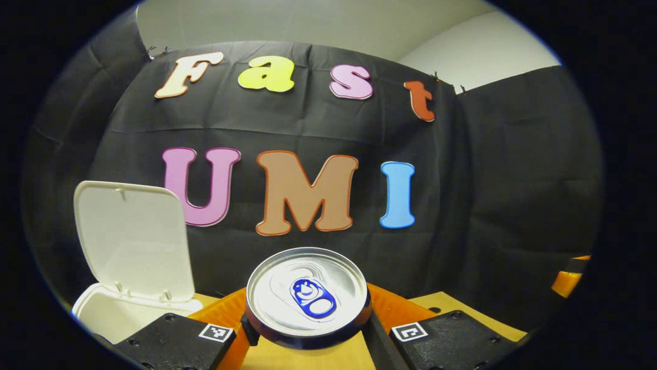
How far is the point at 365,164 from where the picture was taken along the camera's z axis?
67.5 centimetres

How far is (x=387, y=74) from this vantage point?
28.72 inches

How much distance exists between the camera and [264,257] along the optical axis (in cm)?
59.0

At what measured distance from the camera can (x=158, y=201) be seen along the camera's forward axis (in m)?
0.176

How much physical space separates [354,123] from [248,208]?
1.636ft

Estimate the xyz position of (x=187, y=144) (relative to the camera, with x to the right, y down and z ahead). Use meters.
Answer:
(-0.493, -0.166, 0.545)

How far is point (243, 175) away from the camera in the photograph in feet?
1.944

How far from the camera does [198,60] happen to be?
1.818ft

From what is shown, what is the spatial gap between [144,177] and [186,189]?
0.204m

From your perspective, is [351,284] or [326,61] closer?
[351,284]

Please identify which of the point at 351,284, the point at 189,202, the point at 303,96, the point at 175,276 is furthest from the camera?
the point at 303,96

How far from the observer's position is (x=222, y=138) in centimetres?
58.1

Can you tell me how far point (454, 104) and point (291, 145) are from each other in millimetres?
812

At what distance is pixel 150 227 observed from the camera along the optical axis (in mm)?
168

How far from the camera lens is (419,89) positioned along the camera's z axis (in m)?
0.732

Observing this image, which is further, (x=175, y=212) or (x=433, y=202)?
(x=433, y=202)

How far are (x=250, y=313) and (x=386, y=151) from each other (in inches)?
27.49

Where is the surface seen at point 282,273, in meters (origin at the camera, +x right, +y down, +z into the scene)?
(-0.024, 0.055, 0.093)

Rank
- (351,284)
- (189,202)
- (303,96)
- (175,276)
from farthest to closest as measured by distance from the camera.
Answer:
(303,96), (189,202), (175,276), (351,284)

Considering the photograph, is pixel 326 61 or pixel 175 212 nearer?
pixel 175 212

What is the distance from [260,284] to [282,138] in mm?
602

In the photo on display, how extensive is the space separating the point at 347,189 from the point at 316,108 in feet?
1.159

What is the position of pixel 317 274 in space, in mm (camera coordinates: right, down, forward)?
(-5, 54, 94)
